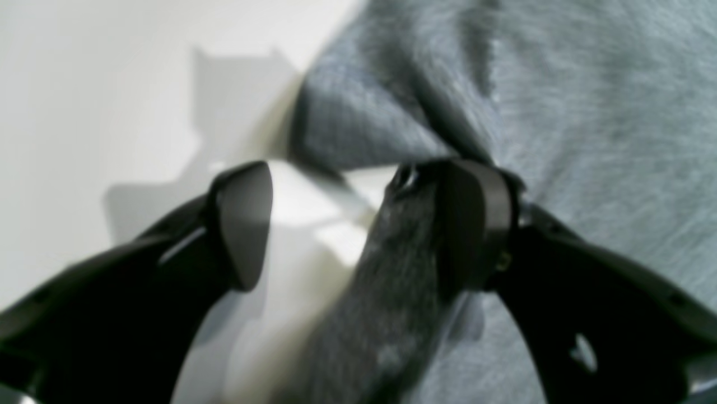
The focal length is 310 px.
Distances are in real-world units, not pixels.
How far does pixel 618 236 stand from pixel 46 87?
244mm

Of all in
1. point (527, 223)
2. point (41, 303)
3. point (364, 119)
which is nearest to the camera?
point (41, 303)

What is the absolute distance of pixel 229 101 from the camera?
0.386ft

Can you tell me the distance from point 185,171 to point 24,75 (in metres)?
0.076

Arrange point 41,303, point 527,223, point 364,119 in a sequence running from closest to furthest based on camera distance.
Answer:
point 41,303 → point 527,223 → point 364,119

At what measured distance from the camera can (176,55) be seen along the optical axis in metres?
0.117

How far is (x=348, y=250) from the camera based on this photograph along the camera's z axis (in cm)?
11.8

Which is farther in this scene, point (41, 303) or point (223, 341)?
point (223, 341)

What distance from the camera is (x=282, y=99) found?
0.118 metres

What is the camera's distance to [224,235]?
0.078m

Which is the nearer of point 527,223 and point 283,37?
point 527,223

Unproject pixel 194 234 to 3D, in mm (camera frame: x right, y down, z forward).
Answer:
(-40, 7, 72)

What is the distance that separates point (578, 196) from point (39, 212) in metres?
0.221

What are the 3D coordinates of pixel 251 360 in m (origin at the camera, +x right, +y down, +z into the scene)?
(-0.045, 0.063, 0.122)

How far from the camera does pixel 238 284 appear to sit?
88 millimetres

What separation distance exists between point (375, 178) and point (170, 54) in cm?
9.4

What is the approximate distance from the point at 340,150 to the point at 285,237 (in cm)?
4.1

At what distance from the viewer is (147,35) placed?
0.385 feet

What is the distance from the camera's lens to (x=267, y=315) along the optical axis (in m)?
0.121

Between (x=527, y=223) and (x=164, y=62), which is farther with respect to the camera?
(x=164, y=62)

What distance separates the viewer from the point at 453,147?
109 mm

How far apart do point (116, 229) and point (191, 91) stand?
6.2 centimetres

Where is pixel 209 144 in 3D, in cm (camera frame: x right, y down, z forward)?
(-6.0, -2.4, 11.8)
